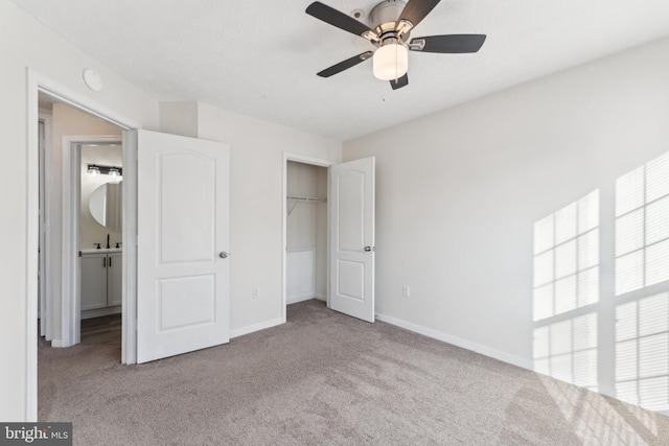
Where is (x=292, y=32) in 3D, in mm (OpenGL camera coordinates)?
(-274, 1231, -1828)

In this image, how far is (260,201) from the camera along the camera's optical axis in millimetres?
3369

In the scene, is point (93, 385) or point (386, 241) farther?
point (386, 241)

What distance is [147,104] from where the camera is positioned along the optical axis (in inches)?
108

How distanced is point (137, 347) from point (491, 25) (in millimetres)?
3664

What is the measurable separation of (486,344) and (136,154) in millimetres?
3720

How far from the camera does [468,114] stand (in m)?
2.85

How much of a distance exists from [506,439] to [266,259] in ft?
8.81

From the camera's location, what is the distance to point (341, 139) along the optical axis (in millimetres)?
4129

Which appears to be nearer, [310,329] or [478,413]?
[478,413]

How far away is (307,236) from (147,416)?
10.4ft

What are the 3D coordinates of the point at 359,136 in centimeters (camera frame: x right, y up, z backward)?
(35, 122, -397)

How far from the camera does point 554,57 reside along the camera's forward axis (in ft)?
6.88

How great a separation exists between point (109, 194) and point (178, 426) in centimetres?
387

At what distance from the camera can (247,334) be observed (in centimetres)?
320

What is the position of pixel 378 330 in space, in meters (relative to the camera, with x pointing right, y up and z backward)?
(0.52, -1.27, -3.33)

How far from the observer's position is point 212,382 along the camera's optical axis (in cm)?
224

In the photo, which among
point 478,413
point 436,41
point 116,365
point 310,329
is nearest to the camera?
point 436,41

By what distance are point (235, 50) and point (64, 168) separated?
232 cm

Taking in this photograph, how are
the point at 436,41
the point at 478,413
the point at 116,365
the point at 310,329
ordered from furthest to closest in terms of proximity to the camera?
the point at 310,329 → the point at 116,365 → the point at 478,413 → the point at 436,41

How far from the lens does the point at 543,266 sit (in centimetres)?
239

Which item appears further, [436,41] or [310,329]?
[310,329]

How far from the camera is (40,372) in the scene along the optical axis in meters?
2.35
